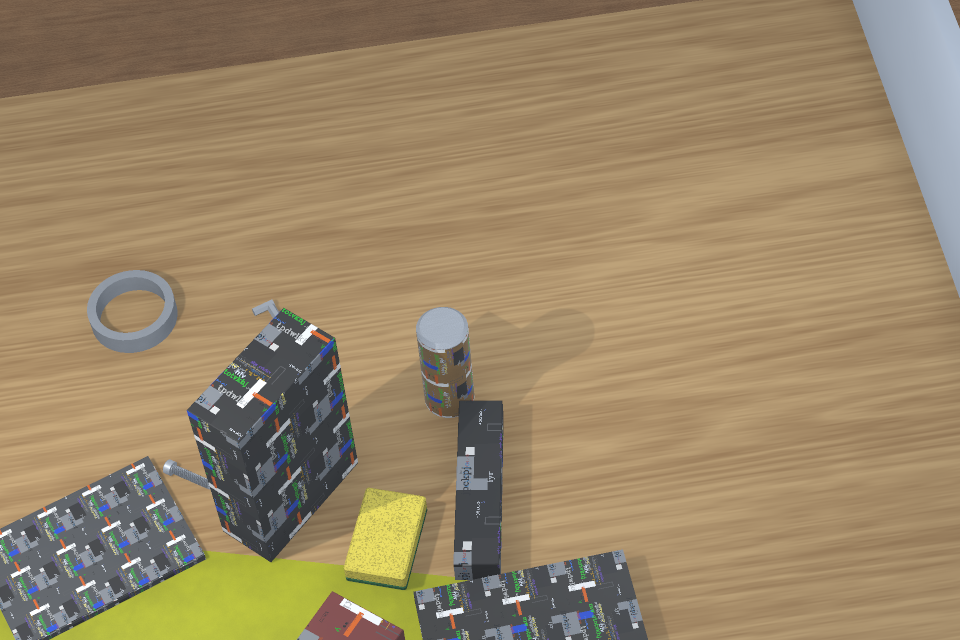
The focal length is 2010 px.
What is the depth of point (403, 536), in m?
2.01
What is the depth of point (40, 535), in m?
2.05
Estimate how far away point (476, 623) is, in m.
1.95
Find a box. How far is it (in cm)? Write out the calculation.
Pixel: (479, 490)
Edges: (456, 489), (501, 490)
Apparent size = √((501 - 456)² + (490 - 489)²) = 45 px
Real size ≈ 4.6 cm
Depth = focal length × real size / apparent size = 2010 × 4.6 / 45 = 205.5 cm
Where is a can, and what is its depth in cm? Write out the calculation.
Pixel: (445, 360)
Edges: (420, 364), (470, 360)
Apparent size = √((470 - 420)² + (364 - 360)²) = 50 px
Real size ≈ 5.1 cm
Depth = focal length × real size / apparent size = 2010 × 5.1 / 50 = 205.0 cm
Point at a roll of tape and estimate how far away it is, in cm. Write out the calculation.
Pixel: (123, 286)
Edges: (91, 325), (173, 297)
Apparent size = √((173 - 91)² + (325 - 297)²) = 87 px
Real size ≈ 9.3 cm
Depth = focal length × real size / apparent size = 2010 × 9.3 / 87 = 214.9 cm
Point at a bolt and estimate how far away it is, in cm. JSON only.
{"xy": [184, 473], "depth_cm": 208.1}
